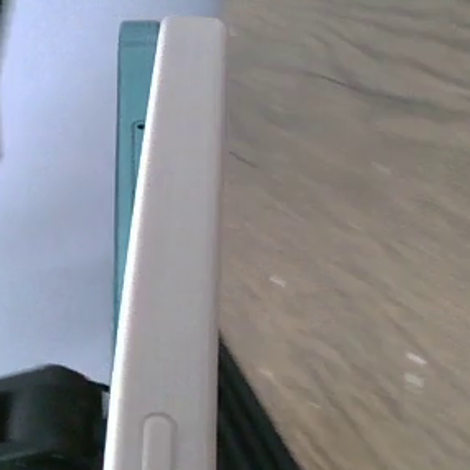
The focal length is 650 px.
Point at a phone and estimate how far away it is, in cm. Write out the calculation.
Position in the image: (160, 324)
Edge pixels: (114, 358), (216, 361)
Size in pixels = sqrt((216 - 114)**2 + (361 - 358)**2) = 102 px
Actual size ~ 1.2 cm
Distance = focal length * actual size / size in pixels = 650 * 1.2 / 102 = 7.6 cm
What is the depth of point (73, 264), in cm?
72.4
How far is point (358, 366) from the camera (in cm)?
29.1
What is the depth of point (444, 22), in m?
0.259
